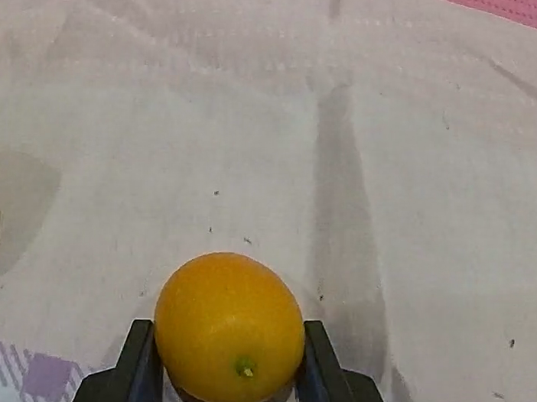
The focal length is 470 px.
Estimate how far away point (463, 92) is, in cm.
18.5
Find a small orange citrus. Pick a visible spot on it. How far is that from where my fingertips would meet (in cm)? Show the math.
Where the fingertips would meet: pixel (228, 344), depth ≈ 12.9 cm
Small orange citrus: pixel (230, 332), depth ≈ 9.7 cm
Ahead = object depth - fingertip depth = 9.7 - 12.9 = -3.2 cm
Right of the fingertips ≈ 0.0 cm
Down from the fingertips ≈ -1.2 cm
Total distance = √(ahead² + right² + down²) = √((-3.2)² + 0.0² + (-1.2)²) = 3.4 cm
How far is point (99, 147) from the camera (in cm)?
16.7
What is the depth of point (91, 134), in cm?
17.1
